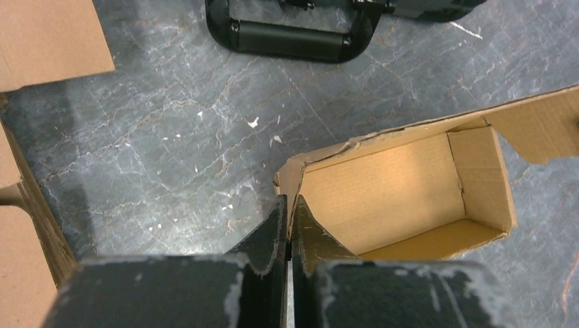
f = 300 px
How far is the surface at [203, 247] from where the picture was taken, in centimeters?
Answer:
around 25.3 cm
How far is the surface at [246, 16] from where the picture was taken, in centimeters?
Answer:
around 25.9 cm
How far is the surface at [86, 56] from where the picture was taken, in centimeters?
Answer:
around 19.0 cm
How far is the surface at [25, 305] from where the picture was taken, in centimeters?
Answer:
around 19.2 cm
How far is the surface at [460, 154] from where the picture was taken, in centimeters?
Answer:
around 27.8 cm
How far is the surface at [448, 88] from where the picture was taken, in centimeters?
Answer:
around 29.8 cm
